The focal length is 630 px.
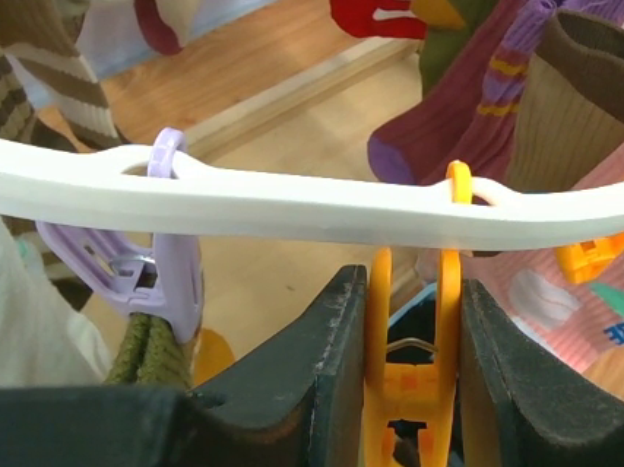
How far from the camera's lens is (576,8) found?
0.263m

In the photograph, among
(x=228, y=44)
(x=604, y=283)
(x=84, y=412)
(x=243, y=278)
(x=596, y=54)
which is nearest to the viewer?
(x=84, y=412)

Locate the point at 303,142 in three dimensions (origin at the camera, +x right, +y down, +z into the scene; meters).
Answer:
(-0.007, -0.096, 0.666)

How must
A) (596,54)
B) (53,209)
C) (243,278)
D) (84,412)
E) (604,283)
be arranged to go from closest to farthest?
1. (84,412)
2. (53,209)
3. (596,54)
4. (604,283)
5. (243,278)

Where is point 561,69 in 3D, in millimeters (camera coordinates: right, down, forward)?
(105, -70, 251)

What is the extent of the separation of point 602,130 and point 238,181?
0.613ft

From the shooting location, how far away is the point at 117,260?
0.485 ft

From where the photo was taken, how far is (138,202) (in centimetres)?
11.5

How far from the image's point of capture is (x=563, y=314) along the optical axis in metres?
0.340

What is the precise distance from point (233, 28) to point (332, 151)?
7.71 inches

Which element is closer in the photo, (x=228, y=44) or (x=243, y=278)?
(x=243, y=278)

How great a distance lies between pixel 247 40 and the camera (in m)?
0.727

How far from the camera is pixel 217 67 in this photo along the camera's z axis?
70.2 cm

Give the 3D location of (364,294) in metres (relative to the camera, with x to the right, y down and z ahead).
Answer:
(0.011, 0.012, 0.130)

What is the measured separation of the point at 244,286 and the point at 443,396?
463 millimetres

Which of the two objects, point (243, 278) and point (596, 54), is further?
point (243, 278)

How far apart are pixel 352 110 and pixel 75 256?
57.9 cm

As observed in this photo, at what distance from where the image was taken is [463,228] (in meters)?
0.126

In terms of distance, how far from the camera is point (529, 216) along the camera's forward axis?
0.127 m

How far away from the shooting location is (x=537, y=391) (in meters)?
0.076

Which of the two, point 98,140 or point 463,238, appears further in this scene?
point 98,140

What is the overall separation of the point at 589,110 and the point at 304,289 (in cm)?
37.8

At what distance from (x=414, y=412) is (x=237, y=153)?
538 mm
